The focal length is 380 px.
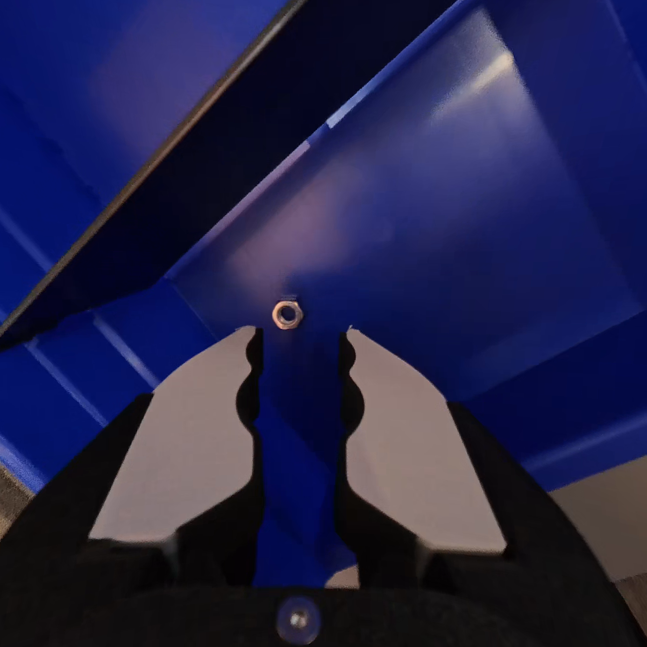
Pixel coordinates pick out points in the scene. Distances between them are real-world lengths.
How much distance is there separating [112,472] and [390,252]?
0.422 feet

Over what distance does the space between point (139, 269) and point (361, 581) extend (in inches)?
5.72

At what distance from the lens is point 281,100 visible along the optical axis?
3.72 inches

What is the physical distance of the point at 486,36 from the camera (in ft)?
0.457

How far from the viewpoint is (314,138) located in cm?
15.3

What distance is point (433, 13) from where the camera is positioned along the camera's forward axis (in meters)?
0.121

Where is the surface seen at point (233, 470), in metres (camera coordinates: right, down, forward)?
(-0.018, 0.029, 0.070)

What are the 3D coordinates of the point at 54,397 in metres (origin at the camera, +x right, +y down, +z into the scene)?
(-0.081, 0.023, 0.106)

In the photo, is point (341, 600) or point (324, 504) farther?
point (324, 504)

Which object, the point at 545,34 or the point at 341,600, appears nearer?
the point at 341,600

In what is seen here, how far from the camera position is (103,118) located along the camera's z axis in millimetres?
160

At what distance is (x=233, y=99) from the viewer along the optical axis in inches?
3.07

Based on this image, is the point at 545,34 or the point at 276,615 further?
the point at 545,34

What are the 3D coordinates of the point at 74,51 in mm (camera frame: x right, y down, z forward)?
(-100, -106, 155)

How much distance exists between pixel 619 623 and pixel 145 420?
90 millimetres

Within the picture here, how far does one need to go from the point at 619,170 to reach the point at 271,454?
0.566ft

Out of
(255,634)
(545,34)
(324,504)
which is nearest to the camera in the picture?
(255,634)

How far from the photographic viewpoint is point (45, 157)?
15.8cm

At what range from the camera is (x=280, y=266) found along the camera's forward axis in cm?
16.8

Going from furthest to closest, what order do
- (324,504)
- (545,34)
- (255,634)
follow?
(324,504)
(545,34)
(255,634)

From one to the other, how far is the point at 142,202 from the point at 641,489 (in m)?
0.239

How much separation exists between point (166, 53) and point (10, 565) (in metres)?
0.171

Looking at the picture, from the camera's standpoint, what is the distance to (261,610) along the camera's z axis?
1.80 inches
